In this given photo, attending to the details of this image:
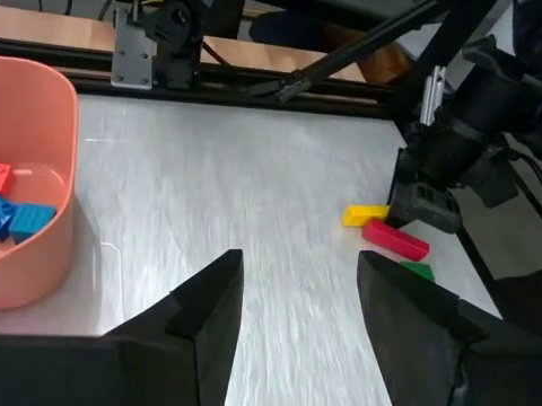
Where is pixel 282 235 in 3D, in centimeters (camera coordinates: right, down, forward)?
(1.3, 3.6, 41.0)

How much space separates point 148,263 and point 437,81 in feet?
1.559

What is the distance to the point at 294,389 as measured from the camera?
318mm

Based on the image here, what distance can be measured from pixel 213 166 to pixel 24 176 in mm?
197

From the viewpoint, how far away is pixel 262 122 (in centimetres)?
51.1

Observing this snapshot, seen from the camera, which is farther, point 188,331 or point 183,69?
point 183,69

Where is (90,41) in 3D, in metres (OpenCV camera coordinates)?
(-0.256, -0.230, 0.510)

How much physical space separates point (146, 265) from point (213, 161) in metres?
0.157

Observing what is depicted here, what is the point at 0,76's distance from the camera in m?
0.292

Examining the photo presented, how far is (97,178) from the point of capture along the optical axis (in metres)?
0.382

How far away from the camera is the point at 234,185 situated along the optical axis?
43.2cm

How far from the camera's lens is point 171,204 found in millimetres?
390

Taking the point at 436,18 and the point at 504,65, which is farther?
the point at 436,18

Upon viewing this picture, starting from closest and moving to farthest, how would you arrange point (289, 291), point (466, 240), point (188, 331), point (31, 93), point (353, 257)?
1. point (188, 331)
2. point (31, 93)
3. point (289, 291)
4. point (353, 257)
5. point (466, 240)

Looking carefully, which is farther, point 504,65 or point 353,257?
point 353,257

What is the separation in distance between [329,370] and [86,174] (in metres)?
0.315

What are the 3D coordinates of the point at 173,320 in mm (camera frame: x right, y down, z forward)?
(-18, 21, 65)

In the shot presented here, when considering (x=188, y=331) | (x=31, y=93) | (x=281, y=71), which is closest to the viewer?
(x=188, y=331)

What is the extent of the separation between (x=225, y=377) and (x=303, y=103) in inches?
19.68

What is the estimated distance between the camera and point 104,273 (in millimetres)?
328

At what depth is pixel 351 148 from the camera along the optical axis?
0.535 metres

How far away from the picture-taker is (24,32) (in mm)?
480

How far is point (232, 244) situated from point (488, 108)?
27.3 cm
